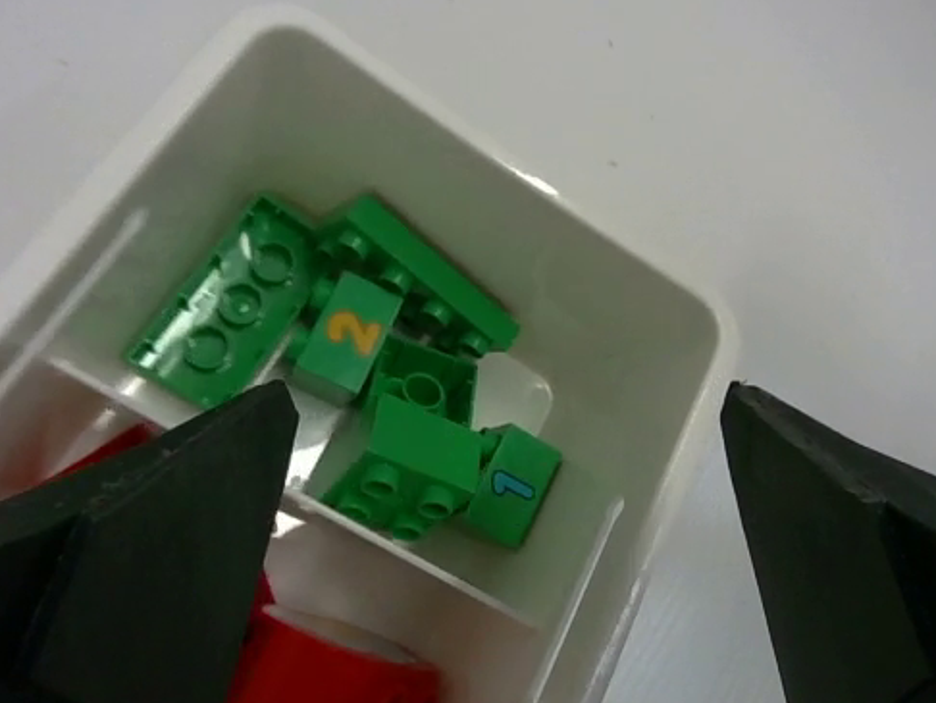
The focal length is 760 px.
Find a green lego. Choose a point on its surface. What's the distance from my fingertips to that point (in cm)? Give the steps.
Where the fingertips would meet: at (504, 403), depth ≈ 14.9 cm
Green lego: at (205, 347), depth ≈ 22.0 cm
Forward = object depth − fingertip depth = 22.0 − 14.9 = 7.1 cm
Right of the fingertips ≈ -9.1 cm
Down from the fingertips ≈ -0.7 cm
Total distance = √(forward² + right² + down²) = √(7.1² + (-9.1)² + (-0.7)²) = 11.6 cm
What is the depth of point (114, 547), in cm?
8.8
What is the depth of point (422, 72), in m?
0.278
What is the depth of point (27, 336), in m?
0.143
